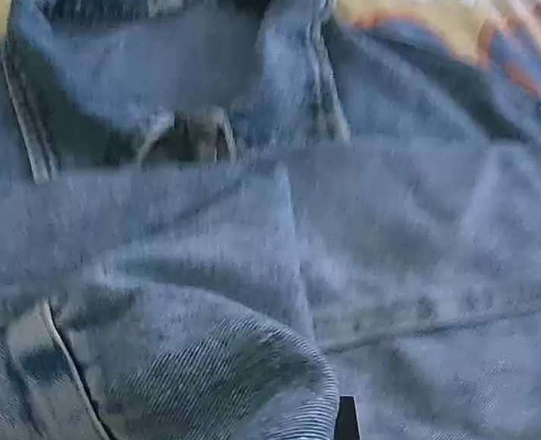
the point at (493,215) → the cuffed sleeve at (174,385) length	6 inches
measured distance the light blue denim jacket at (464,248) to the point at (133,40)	7 inches
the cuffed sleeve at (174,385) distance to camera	5 inches
